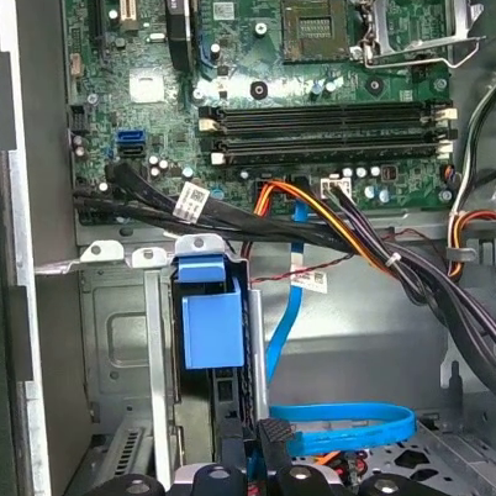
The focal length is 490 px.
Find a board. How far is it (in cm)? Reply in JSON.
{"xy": [127, 88], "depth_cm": 30.9}
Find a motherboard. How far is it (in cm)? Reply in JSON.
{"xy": [220, 74], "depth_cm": 31.1}
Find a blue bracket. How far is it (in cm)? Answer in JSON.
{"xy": [212, 316], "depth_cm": 17.4}
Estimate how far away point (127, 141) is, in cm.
30.2
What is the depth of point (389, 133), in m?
0.31
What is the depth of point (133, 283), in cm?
32.7
